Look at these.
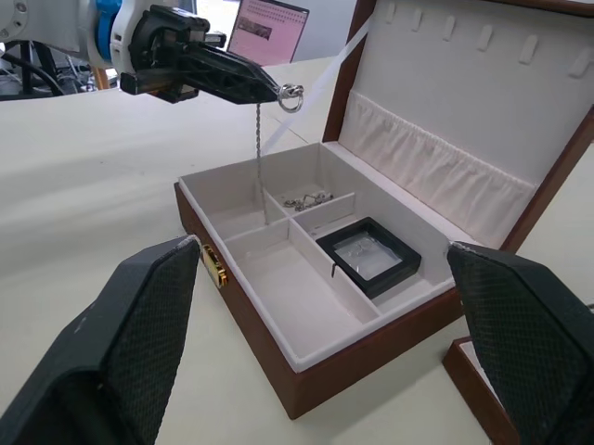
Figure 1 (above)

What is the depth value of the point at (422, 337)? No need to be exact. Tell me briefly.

Maybe 27 cm.

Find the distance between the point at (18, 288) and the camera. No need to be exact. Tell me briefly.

30 cm or so.

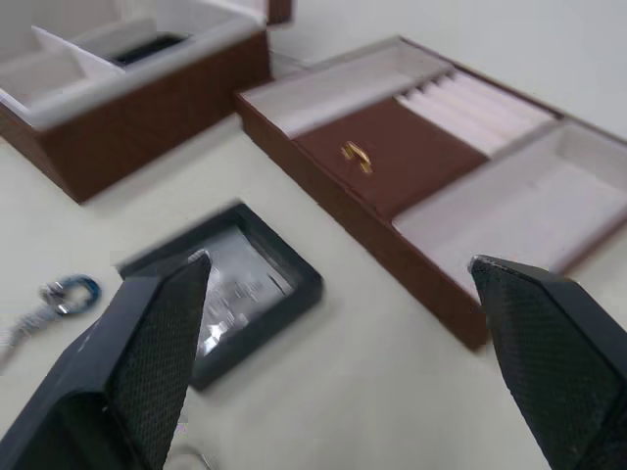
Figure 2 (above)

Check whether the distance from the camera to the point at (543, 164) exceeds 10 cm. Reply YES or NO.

YES.

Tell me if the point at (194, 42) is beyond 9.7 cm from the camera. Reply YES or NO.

YES.

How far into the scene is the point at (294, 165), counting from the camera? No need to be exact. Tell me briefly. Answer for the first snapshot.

Depth: 39 cm.

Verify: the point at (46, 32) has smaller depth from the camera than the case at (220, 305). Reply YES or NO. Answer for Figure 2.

NO.

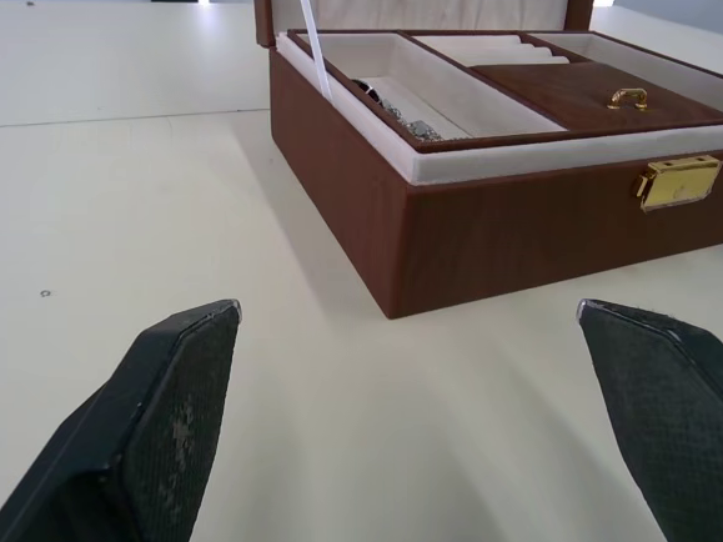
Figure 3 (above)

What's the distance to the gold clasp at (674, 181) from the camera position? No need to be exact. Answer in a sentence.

The gold clasp at (674, 181) sits about 18 cm away.

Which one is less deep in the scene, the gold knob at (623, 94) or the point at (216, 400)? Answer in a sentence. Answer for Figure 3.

It looks like the point at (216, 400) is nearer.

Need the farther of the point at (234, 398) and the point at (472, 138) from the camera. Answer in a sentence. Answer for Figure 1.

The point at (472, 138) is farther.

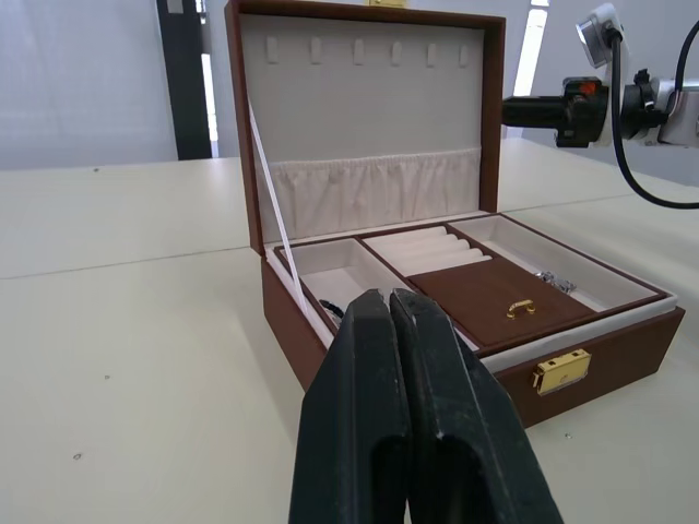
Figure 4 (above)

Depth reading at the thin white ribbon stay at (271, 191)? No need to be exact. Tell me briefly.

Maybe 29 cm.

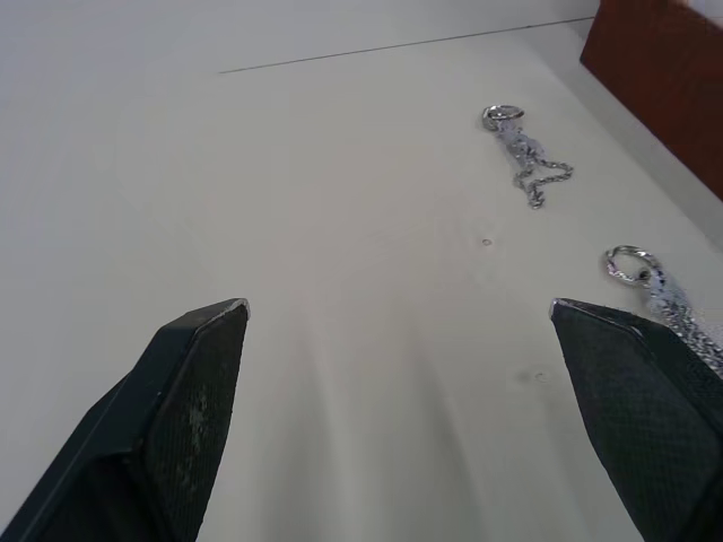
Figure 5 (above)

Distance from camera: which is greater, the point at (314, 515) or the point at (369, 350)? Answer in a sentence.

The point at (369, 350), it's more distant.

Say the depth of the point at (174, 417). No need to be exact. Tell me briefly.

Roughly 6 cm.

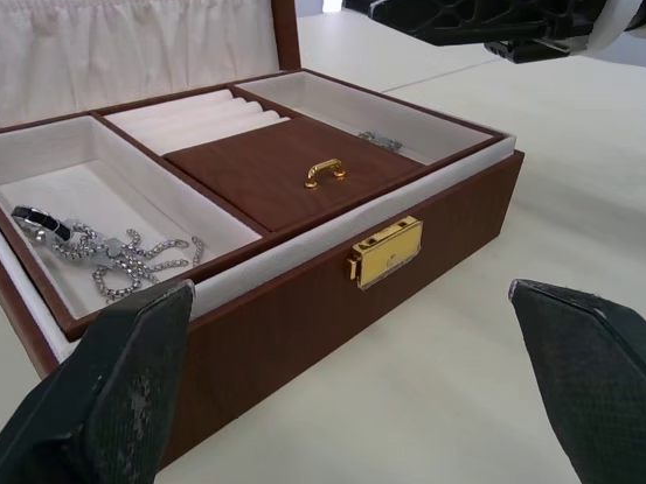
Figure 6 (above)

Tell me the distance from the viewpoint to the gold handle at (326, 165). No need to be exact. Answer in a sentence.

The gold handle at (326, 165) sits about 17 cm away.

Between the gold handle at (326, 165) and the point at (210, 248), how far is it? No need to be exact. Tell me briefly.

Approximately 5 cm.

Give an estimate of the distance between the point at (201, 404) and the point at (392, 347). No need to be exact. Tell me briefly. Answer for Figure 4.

Just about 21 cm.

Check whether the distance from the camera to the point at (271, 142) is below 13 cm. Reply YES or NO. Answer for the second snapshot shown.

NO.

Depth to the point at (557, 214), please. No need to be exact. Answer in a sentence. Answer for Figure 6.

The depth is 28 cm.

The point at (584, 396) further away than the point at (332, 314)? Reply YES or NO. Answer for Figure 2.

NO.

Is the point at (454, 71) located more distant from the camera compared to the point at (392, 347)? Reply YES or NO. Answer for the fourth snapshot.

YES.

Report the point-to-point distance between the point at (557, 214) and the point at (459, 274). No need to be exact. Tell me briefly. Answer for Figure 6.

10 cm or so.

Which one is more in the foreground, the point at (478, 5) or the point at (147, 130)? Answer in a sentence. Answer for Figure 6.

That's the point at (478, 5).

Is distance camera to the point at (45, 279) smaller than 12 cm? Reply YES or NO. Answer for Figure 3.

NO.

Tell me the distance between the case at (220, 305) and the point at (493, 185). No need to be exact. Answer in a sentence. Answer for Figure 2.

My estimate is 16 cm.

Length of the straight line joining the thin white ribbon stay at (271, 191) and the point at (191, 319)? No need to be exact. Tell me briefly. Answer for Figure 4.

Straight line: 12 cm.

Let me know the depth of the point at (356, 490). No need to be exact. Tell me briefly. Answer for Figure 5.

Close to 12 cm.

